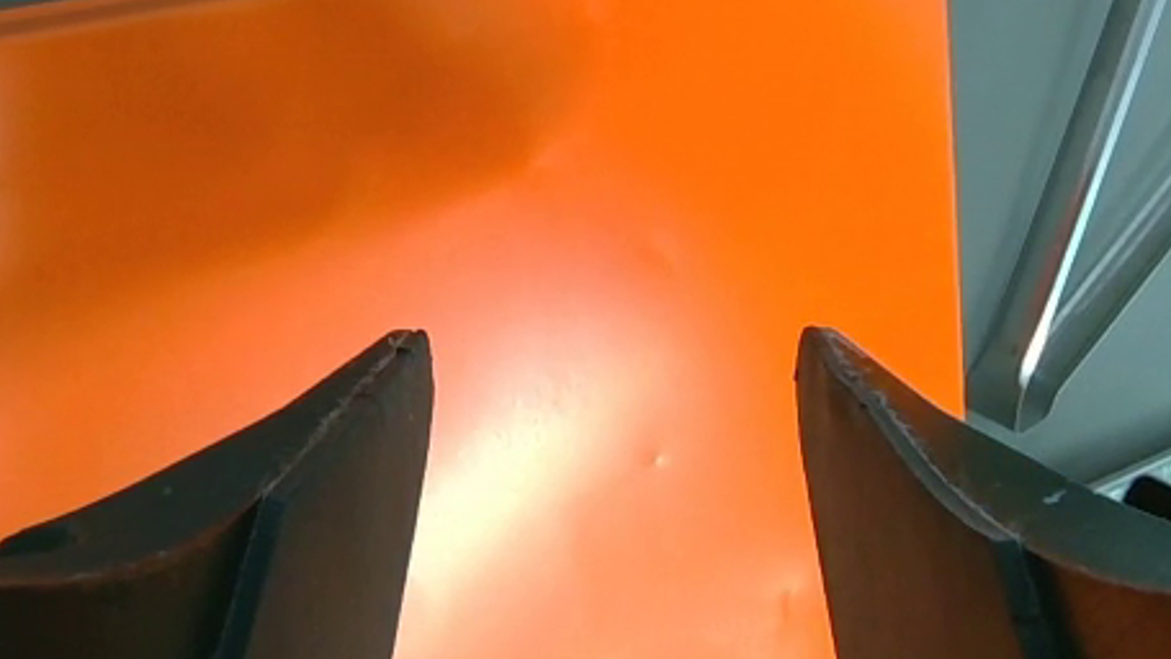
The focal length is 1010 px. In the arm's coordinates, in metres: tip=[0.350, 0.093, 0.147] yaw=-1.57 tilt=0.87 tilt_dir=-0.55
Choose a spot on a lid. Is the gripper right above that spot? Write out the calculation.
Lid: pixel (618, 276)
Spot straight below the gripper: (507, 305)
Gap right in the image ~ 0.023 m
Gap up in the image ~ 0.004 m
Image right, in the arm's axes = (cos(yaw), sin(yaw)) = (cos(-1.57), sin(-1.57)) = (0.001, -1.000)
Image up, in the arm's axes = (-sin(yaw), cos(yaw)) = (1.000, 0.001)
Move = gap right * image right + gap up * image up = 0.023 * (0.001, -1.000) + 0.004 * (1.000, 0.001) = (0.004, -0.023) m
Target = tip + move = (0.350, 0.093) + (0.004, -0.023) = (0.354, 0.070) m
Distance to move = sqrt(0.004**2 + (-0.023)**2) = 0.023 m
Lined up (within 0.02 m)? 0.023 >= 0.02, so no
